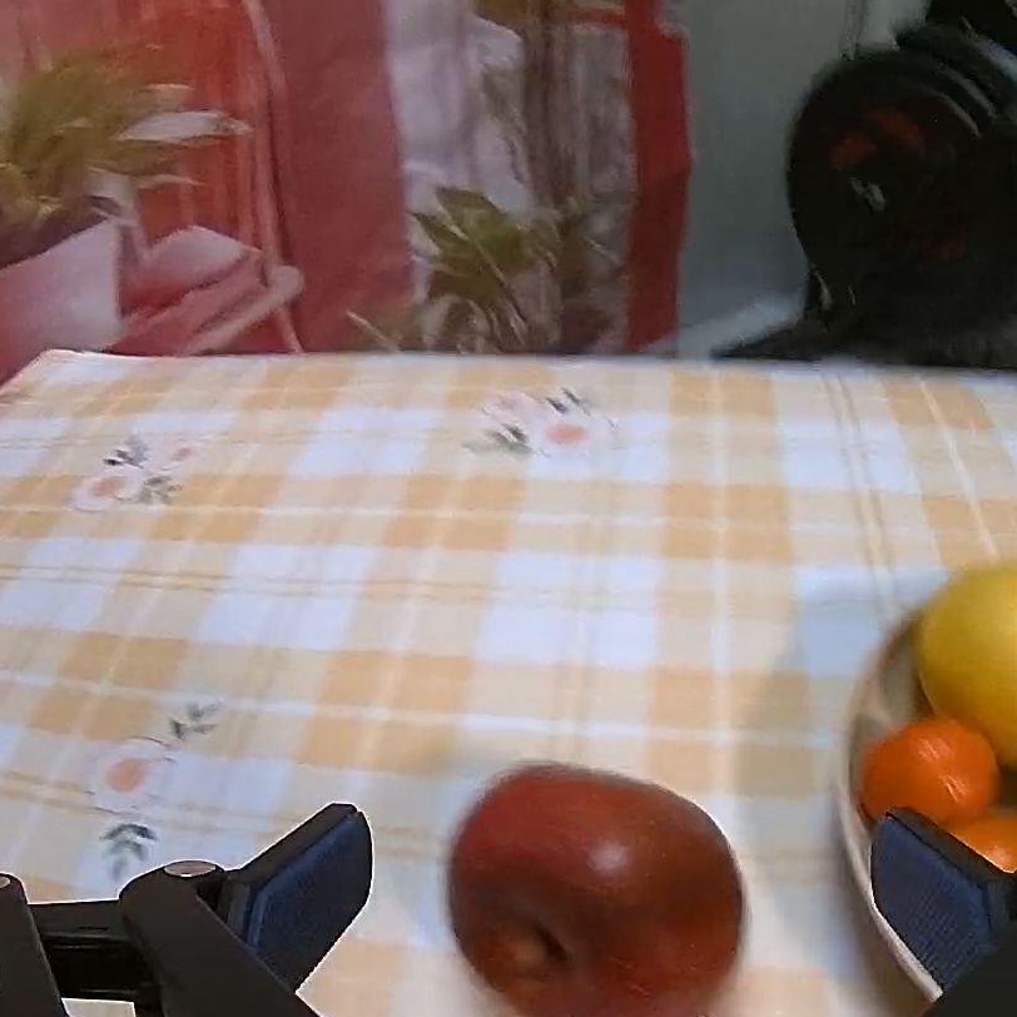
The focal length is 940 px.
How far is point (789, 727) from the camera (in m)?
0.28
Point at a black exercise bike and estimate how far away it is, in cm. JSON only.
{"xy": [932, 217], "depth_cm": 119.2}
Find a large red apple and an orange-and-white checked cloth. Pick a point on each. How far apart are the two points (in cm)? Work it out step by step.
Large red apple: pixel (590, 889), depth ≈ 16.9 cm
Orange-and-white checked cloth: pixel (167, 606), depth ≈ 31.8 cm
Gap across the image ≈ 16.9 cm
Depth gap = 31.8 − 16.9 = 14.9 cm
Distance = √(gap across the image² + depth gap²) = √(16.9² + 14.9²) = 22.5 cm
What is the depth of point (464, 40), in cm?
67.7
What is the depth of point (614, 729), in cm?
27.7
